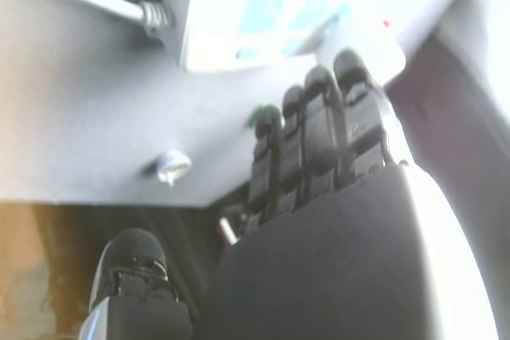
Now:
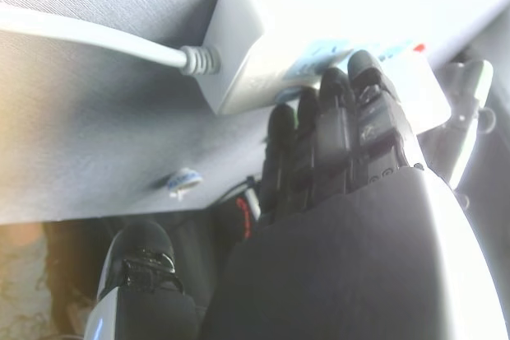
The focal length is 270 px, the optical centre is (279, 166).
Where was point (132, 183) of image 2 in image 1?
[122, 164]
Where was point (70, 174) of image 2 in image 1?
[61, 146]
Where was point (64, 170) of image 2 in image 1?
[55, 139]
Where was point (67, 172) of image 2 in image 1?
[58, 142]
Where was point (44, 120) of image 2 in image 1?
[34, 79]
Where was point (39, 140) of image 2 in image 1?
[31, 101]
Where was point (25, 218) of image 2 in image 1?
[21, 195]
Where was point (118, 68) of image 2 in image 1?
[95, 27]
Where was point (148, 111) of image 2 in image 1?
[127, 77]
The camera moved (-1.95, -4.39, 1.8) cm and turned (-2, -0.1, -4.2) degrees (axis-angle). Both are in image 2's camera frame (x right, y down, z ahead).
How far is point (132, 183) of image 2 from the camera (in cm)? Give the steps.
Match in image 1: (122, 164)
Lens distortion: small
With the camera's turn undone = (122, 164) rotated by (2, 0.1, 4.2) degrees = (123, 143)
Shift in y = 143 - 183 = -40 px
Pixels from centre = 143 - 166 = -23 px
Depth = (focal length × move down - pixels from centre × move ahead) / shift = (270 × (-4.39) - (-23) × 1.8) / (-40) = (-1185.3 - (-41.4)) / (-40) = -1143.9 / (-40) = 28.6 cm
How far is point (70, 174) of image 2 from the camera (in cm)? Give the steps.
Match in image 1: (61, 146)
Lens distortion: small
With the camera's turn undone = (61, 146) rotated by (2, 0.1, 4.2) degrees = (63, 121)
Shift in y = 121 - 174 = -53 px
Pixels from centre = 121 - 166 = -45 px
Depth = (focal length × move down - pixels from centre × move ahead) / shift = (270 × (-4.39) - (-45) × 1.8) / (-53) = (-1185.3 - (-81)) / (-53) = -1104.3 / (-53) = 20.8 cm
